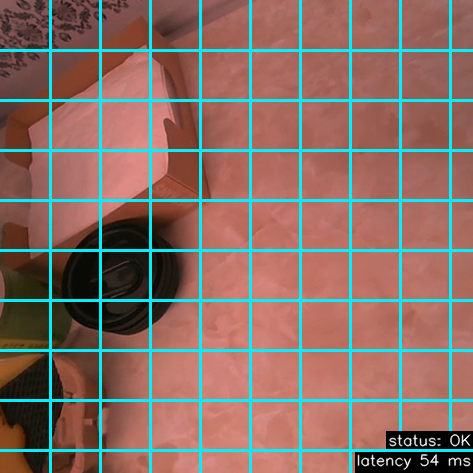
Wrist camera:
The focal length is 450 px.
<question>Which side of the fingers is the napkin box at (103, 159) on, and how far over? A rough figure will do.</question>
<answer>17cm to the left.</answer>
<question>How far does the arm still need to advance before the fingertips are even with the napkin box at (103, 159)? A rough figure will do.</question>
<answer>Roughly 35cm.</answer>
